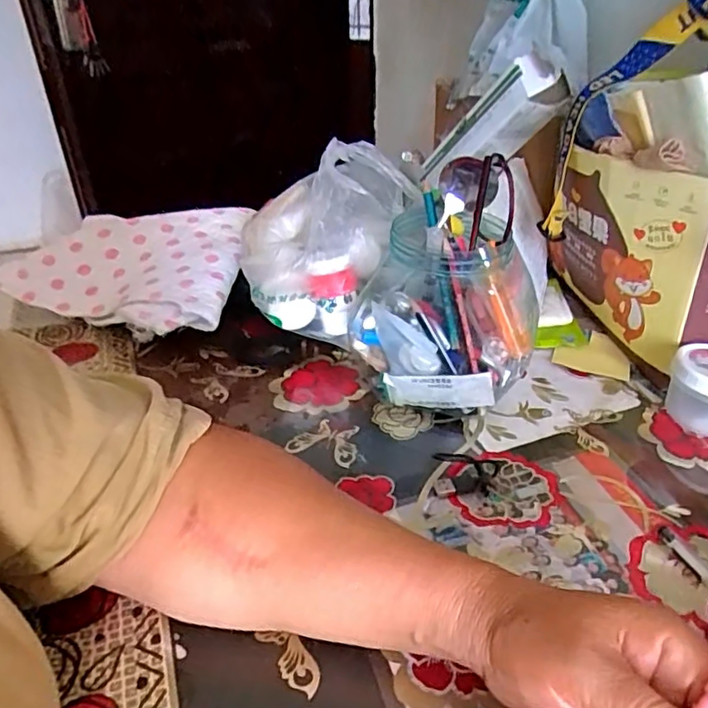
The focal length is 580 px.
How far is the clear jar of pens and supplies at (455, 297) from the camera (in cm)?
44.7
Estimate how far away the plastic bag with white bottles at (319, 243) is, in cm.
50.0
